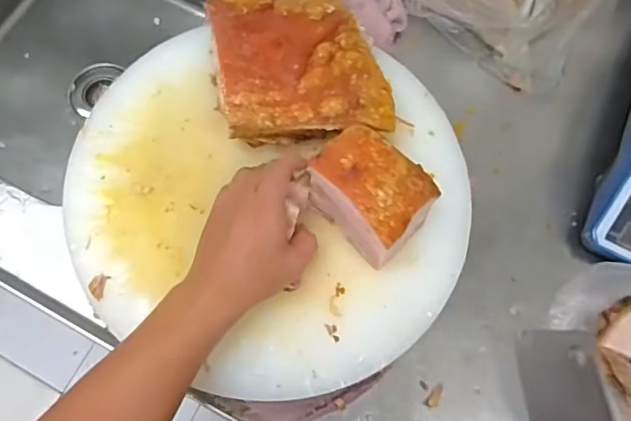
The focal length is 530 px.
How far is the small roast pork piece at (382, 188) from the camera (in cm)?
44.1
